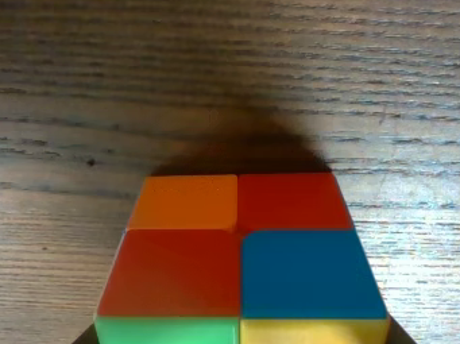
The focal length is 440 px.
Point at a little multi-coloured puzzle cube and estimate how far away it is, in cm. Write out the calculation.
Pixel: (243, 316)
Edges: (101, 297), (381, 297)
Size in the image = 381 - 101 = 280 px
Actual size: about 4.7 cm
Depth = focal length * actual size / size in the image = 440 * 4.7 / 280 = 7.4 cm
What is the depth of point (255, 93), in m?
0.105
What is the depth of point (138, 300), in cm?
7.3
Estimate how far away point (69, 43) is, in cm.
10.1
